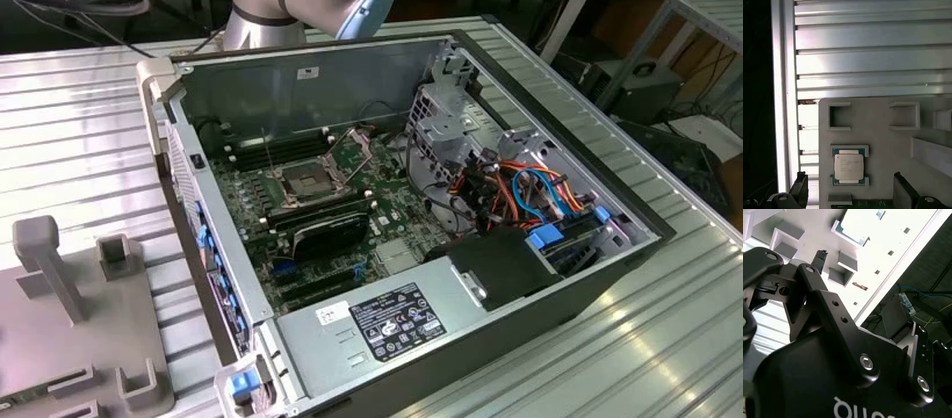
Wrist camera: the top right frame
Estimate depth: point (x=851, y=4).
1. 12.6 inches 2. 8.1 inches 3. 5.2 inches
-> 1
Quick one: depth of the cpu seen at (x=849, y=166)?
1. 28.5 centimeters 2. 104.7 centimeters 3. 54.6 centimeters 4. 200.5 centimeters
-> 1
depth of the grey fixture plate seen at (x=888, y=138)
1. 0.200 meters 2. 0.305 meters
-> 2
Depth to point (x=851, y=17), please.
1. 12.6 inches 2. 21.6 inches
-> 1
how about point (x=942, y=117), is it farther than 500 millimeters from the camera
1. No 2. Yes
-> 1
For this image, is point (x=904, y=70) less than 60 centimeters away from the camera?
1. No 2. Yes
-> 2
